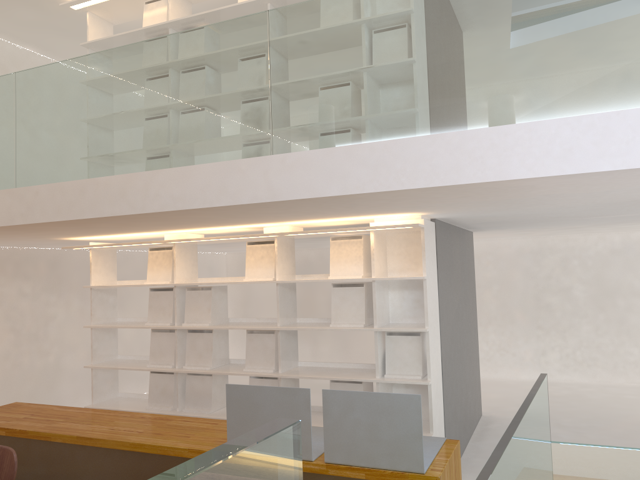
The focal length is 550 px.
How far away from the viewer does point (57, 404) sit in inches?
230

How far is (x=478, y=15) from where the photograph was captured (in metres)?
2.39

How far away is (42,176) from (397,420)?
2540 millimetres

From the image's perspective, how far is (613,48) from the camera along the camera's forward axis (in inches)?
85.7

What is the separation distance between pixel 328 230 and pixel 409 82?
136 centimetres

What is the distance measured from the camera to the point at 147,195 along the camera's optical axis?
292cm

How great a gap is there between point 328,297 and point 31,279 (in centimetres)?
405

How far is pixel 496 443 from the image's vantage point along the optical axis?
15.2ft

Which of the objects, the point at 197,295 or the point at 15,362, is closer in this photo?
the point at 197,295

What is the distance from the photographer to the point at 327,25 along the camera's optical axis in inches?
105

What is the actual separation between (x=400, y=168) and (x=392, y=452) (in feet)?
4.03

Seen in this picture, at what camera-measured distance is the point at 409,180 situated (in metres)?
2.37

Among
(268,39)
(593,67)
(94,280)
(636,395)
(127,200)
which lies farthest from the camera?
(636,395)

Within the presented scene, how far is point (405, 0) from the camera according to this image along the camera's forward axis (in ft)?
8.26

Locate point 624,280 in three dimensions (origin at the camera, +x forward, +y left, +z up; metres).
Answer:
(6.74, -3.70, -0.50)

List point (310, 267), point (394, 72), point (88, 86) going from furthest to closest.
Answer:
point (310, 267)
point (88, 86)
point (394, 72)

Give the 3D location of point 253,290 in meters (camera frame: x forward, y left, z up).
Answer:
(8.77, 1.05, -0.81)

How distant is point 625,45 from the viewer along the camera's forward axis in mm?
2161

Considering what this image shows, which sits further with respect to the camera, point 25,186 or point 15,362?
point 15,362

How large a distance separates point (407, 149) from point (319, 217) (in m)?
1.19

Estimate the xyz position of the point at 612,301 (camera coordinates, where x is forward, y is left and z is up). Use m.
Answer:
(6.78, -3.58, -0.75)

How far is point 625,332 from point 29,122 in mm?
6666

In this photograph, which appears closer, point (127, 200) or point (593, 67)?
point (593, 67)
